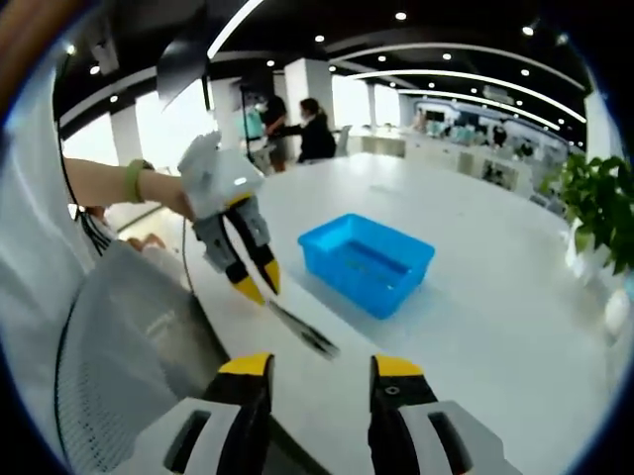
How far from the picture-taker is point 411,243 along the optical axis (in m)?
0.287

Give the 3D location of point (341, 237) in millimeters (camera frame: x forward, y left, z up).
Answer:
(368, -38, 26)

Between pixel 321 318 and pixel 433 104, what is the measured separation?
6036mm

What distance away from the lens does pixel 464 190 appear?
2.023 feet

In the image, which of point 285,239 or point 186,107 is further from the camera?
point 186,107

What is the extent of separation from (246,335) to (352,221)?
253 mm

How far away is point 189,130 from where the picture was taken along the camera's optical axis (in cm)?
276.4

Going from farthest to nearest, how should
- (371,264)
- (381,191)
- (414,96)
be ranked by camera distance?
(414,96), (381,191), (371,264)

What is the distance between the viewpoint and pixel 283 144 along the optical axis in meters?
2.415

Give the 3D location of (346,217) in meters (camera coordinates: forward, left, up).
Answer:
(0.361, -0.046, 0.062)

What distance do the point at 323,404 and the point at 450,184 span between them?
2.708 feet

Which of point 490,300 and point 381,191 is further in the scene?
point 381,191

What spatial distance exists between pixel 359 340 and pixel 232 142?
4327 millimetres

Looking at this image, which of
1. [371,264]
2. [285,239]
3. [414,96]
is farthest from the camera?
[414,96]

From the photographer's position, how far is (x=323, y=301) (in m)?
0.276

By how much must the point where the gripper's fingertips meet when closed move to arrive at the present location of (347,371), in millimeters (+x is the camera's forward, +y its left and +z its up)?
(67, -25, -61)

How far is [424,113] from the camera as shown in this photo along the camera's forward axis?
3.661 metres

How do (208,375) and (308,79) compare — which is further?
(308,79)

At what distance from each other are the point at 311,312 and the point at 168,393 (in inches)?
8.40

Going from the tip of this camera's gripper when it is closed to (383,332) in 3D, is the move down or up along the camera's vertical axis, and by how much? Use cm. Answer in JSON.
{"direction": "down", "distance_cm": 3.2}

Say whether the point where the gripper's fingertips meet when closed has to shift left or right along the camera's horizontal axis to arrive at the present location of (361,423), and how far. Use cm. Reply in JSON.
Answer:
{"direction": "right", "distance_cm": 3.4}

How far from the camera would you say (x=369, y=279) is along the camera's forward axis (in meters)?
0.224

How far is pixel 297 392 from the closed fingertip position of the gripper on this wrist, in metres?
0.097

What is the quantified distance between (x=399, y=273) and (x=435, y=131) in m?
5.176

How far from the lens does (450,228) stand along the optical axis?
0.408 metres

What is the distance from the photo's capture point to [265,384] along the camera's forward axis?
7.5 cm

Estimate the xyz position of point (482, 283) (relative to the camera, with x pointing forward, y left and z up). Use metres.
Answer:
(0.264, -0.265, -0.050)
